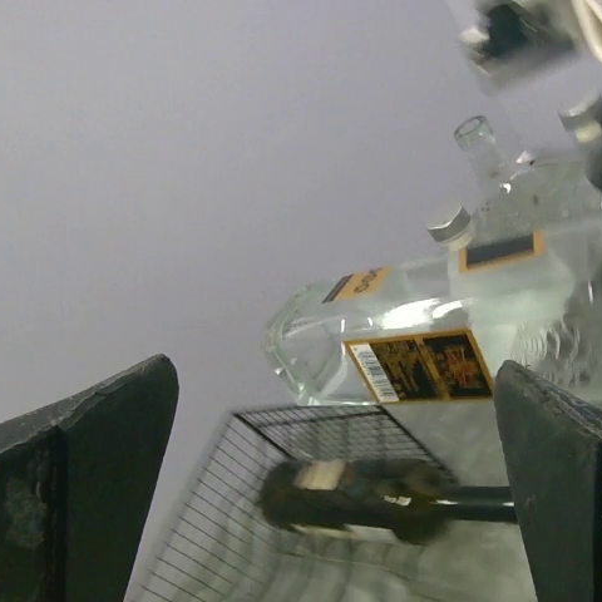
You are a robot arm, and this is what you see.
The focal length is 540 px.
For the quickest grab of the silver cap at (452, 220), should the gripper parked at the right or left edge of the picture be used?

right

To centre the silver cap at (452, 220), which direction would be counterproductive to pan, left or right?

left

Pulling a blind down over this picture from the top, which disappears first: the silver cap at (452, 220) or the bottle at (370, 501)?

the silver cap

